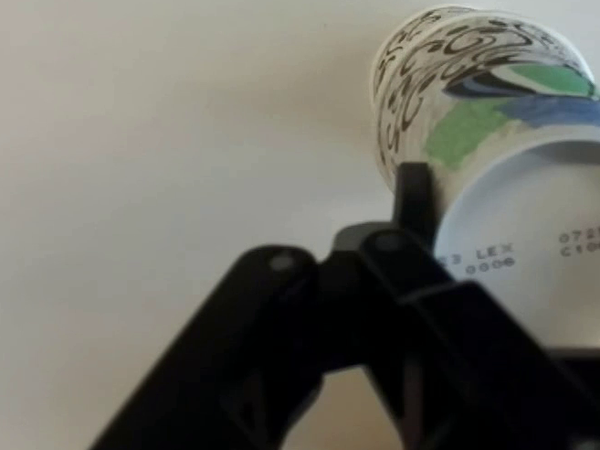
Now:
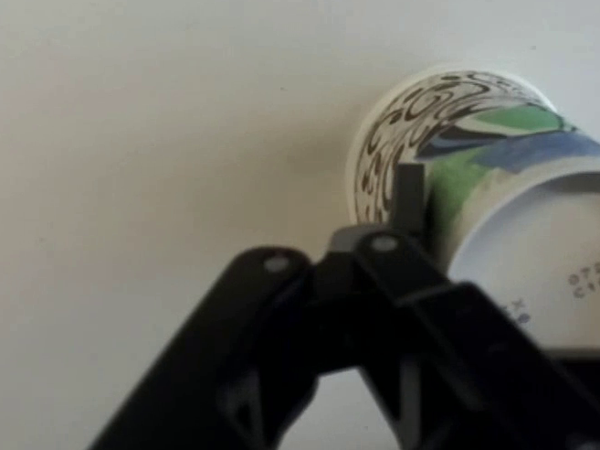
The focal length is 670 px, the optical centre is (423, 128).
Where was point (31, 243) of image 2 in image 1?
[145, 122]
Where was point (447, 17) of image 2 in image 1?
out of view
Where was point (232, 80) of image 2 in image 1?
[288, 17]
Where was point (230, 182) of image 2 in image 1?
[283, 91]
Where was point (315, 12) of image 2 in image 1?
out of view
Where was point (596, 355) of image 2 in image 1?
on the gripper
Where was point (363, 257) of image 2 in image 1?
on the gripper
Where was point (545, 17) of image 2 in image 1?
out of view
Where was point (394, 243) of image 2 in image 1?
on the gripper
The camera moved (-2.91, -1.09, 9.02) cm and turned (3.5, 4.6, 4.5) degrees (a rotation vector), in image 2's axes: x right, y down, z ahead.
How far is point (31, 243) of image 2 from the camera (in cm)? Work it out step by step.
In image 1: (145, 122)
Lens distortion: small
With the camera's turn undone = (145, 122) rotated by (-3.5, -4.6, -4.5) degrees = (81, 188)
Disparity in y = 188 − 243 = -55 px
Pixels from centre = 188 − 128 = 60 px
Depth = (focal length × move down − pixels from centre × move ahead) ÷ disparity = (670 × (-1.09) − 60 × 9.02) ÷ (-55) = (-730.3 − 541.2) ÷ (-55) = -1271.5 ÷ (-55) = 23.1 cm
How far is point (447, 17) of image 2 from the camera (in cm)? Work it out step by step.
In image 1: out of view, so can't triangulate
Depth by eye ≈ 25.2 cm
